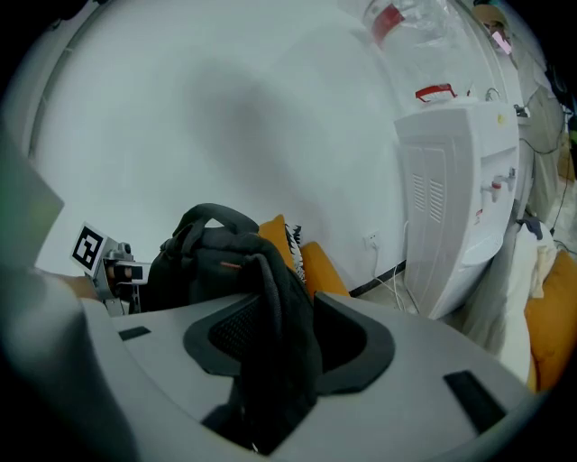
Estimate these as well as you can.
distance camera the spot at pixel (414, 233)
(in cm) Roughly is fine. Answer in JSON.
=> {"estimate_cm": 45}
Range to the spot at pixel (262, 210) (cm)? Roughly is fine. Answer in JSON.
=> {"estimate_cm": 46}
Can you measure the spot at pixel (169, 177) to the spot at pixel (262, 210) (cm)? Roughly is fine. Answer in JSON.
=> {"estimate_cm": 36}
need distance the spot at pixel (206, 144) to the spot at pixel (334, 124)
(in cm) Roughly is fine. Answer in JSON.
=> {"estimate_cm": 41}
